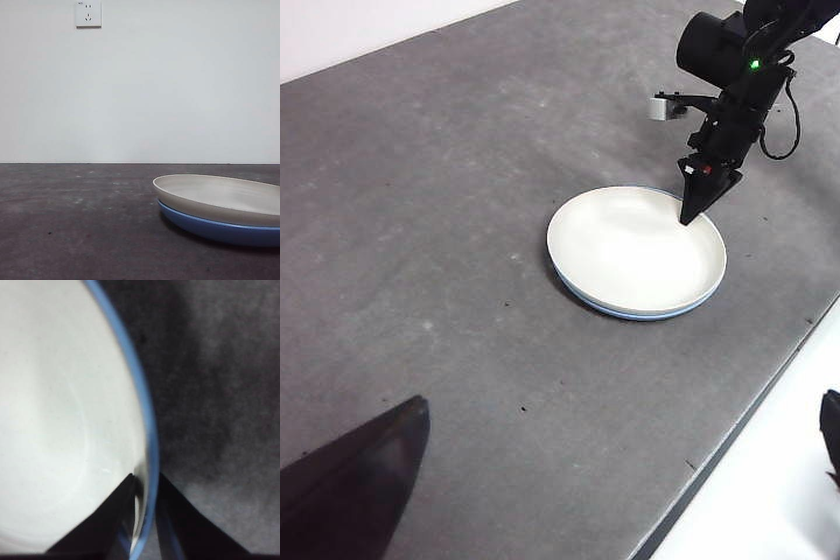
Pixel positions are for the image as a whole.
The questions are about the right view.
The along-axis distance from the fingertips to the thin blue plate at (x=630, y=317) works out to 40 cm.
